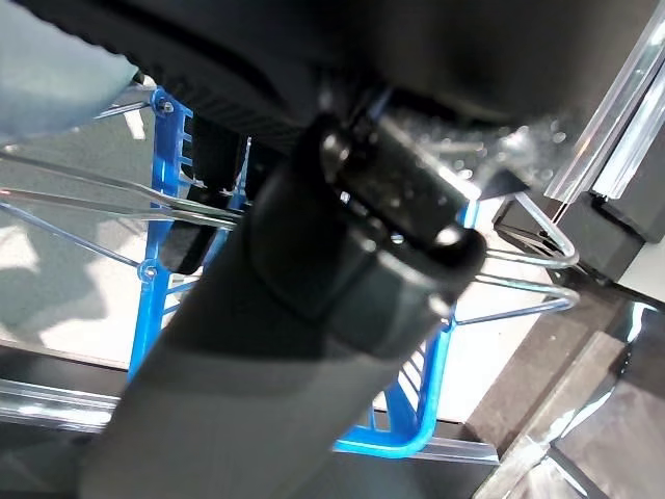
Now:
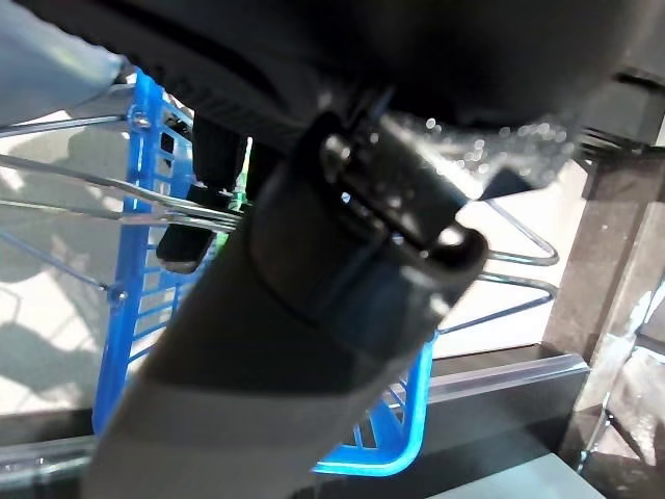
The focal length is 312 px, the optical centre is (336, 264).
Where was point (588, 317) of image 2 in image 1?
[513, 414]
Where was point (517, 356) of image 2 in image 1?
[441, 430]
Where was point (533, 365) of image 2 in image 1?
[451, 444]
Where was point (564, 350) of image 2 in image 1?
[483, 438]
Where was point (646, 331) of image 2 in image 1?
[560, 445]
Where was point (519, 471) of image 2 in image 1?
out of view
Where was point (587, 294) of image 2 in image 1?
[519, 393]
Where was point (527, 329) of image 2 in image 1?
[456, 406]
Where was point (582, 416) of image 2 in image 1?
out of view
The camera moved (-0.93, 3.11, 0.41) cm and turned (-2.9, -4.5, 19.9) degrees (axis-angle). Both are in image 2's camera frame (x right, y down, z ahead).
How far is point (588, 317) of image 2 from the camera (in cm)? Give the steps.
In image 1: (513, 414)
Lens distortion: small
With the camera's turn undone = (513, 414) rotated by (2.9, 4.5, -19.9) degrees = (583, 328)
Shift in y = 328 - 317 = 11 px
Pixels from centre = 328 - 264 = 64 px
Depth = (focal length * move down - pixels from centre * move ahead) / shift = (312 * 3.11 - 64 * 0.41) / 11 = (970.32 - 26.24) / 11 = 944.08 / 11 = 85.8 cm
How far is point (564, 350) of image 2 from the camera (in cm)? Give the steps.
In image 1: (483, 438)
Lens distortion: small
With the camera's turn undone = (483, 438) rotated by (2.9, 4.5, -19.9) degrees = (560, 360)
Shift in y = 360 - 350 = 10 px
Pixels from centre = 360 - 264 = 96 px
Depth = (focal length * move down - pixels from centre * move ahead) / shift = (312 * 3.11 - 96 * 0.41) / 10 = (970.32 - 39.36) / 10 = 930.96 / 10 = 93.1 cm
